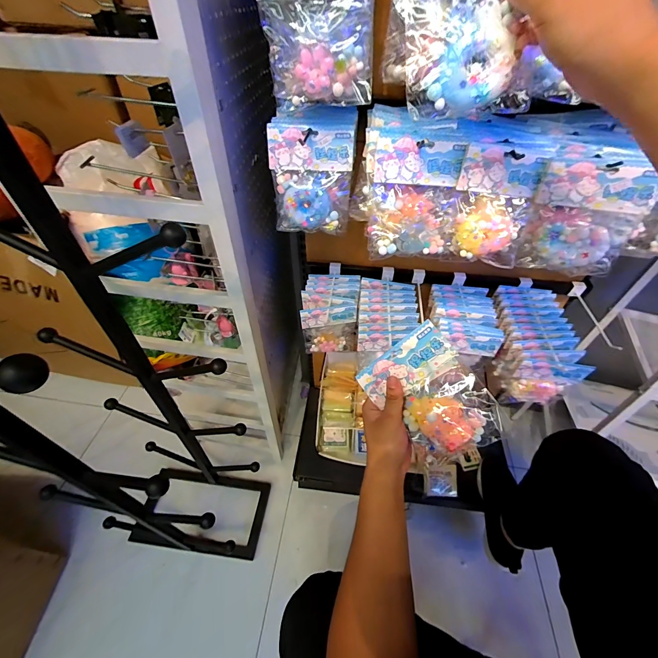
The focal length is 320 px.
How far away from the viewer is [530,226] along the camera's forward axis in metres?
0.495

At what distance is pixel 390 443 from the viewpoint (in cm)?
41.9

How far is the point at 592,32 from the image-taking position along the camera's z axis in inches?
9.59

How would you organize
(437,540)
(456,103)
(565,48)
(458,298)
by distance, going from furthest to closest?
(437,540)
(458,298)
(456,103)
(565,48)

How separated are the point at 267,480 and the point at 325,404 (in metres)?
0.322

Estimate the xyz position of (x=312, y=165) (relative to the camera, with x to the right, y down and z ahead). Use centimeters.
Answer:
(-2.6, -25.0, 48.5)

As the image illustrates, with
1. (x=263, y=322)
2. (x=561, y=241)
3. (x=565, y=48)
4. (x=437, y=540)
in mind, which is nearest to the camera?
(x=565, y=48)

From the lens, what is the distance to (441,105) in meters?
0.326

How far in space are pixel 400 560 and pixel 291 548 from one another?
661 mm

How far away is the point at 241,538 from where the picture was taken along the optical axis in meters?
0.919

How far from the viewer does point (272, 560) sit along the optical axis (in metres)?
0.905

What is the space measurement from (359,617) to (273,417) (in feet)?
1.889

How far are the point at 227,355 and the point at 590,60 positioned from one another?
69.3 centimetres

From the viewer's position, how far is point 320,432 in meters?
1.002

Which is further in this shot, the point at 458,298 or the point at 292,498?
the point at 292,498

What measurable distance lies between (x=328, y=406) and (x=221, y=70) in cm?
82.5

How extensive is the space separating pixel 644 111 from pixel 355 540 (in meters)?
0.514

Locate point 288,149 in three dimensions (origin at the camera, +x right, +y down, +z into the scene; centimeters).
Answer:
(-6.1, -27.0, 47.6)

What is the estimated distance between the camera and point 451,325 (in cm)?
66.2

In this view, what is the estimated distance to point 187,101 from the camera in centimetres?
35.3

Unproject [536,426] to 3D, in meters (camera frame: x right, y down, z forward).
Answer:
(0.785, 0.368, 1.199)

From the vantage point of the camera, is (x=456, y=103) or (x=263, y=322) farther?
(x=263, y=322)
